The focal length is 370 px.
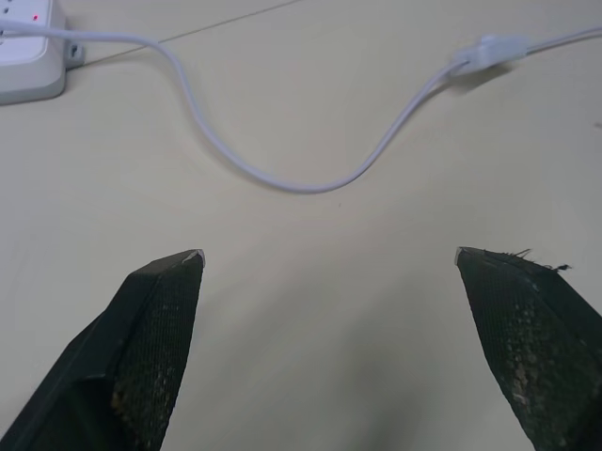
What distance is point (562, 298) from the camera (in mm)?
66

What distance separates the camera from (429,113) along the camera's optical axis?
23.5cm

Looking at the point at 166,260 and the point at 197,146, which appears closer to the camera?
the point at 166,260

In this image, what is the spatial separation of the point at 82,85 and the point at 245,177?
14.1cm

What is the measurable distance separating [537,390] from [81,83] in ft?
0.958

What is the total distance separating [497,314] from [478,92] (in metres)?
0.212

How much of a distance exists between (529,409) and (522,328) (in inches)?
0.61

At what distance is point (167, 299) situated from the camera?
0.076 meters

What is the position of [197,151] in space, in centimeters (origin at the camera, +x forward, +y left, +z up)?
(21.3, 6.0, 4.4)

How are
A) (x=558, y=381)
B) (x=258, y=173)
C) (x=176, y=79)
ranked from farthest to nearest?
(x=176, y=79), (x=258, y=173), (x=558, y=381)

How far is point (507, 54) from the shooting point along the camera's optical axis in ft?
0.773

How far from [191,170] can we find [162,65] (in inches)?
4.03

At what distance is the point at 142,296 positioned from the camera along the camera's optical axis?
0.224ft

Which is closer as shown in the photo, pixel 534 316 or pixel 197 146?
pixel 534 316

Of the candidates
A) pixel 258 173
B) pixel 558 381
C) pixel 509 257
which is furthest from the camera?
pixel 258 173

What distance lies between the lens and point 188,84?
243 mm

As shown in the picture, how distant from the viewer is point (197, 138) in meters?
0.219

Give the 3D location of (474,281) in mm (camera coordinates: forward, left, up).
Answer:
(94, -44, -14)

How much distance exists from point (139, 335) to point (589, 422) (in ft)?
0.245

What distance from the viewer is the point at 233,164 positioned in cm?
20.9

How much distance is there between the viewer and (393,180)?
20.6 centimetres

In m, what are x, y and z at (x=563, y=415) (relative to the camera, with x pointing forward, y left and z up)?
(0.062, -0.045, -0.032)

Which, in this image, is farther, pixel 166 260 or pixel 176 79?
pixel 176 79
